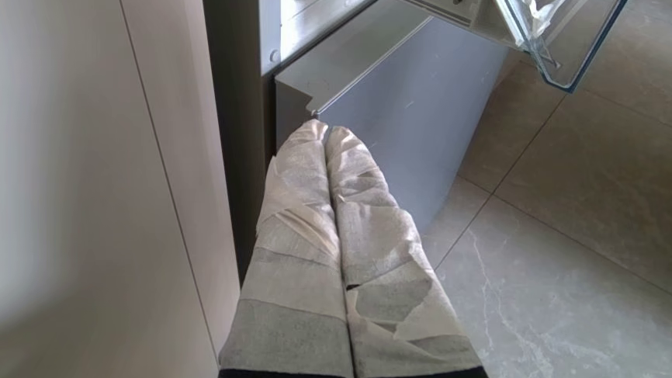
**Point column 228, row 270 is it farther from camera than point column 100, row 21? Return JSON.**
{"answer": true}

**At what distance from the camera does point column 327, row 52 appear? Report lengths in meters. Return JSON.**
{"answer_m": 0.459}

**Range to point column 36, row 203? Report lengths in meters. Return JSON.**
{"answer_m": 0.304}

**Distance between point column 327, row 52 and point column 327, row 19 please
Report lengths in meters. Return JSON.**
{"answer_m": 0.037}

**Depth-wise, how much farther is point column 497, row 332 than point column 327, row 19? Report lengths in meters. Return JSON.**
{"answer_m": 0.738}

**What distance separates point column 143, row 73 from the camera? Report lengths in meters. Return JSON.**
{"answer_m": 0.330}

